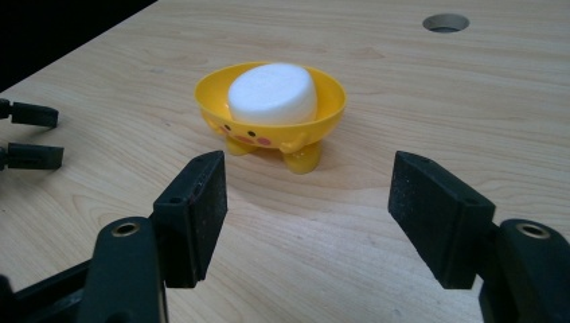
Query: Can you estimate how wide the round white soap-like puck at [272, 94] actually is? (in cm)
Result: It's about 6.2 cm across.
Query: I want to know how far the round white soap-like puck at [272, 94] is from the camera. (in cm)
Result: The depth is 20.1 cm.
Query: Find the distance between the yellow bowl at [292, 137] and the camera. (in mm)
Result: Roughly 197 mm.
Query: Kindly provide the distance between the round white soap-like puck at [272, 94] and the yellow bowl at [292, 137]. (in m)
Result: approx 0.033 m
